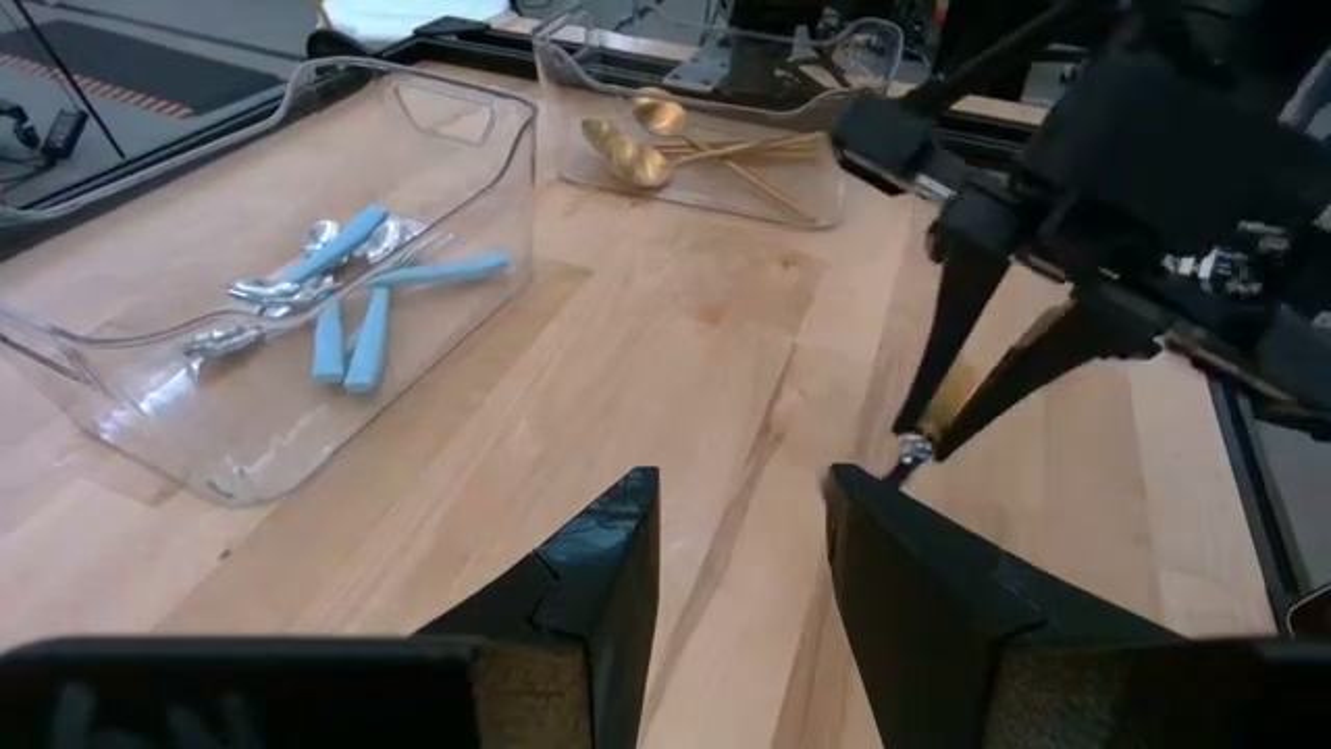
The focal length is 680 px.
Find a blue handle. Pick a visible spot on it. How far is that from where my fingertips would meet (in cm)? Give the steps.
Where the fingertips would meet: pixel (733, 498), depth: about 11.0 cm
Blue handle: pixel (354, 236), depth: about 44.1 cm
Forward = object depth - fingertip depth = 44.1 - 11.0 = 33.1 cm
Right of the fingertips: about -21.8 cm
Down from the fingertips: about -11.4 cm
Total distance = sqrt(forward^2 + right^2 + down^2) = sqrt(33.1^2 + (-21.8)^2 + (-11.4)^2) = 41.2 cm
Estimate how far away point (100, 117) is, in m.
2.417
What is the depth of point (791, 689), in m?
0.260
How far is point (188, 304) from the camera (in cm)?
40.8
